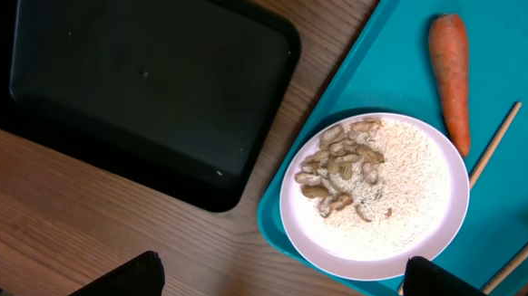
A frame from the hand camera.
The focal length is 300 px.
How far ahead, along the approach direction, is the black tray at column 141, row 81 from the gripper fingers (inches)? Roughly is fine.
9
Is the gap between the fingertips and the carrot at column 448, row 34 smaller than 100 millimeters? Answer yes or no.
no
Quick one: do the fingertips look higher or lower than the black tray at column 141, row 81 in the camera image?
lower
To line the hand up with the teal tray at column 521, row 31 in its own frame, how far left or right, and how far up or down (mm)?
205 to the right, 64 up
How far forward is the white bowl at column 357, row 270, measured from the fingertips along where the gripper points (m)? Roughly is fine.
0.17
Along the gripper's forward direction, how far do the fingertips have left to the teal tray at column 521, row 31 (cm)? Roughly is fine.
21
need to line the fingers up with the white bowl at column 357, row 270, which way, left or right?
right
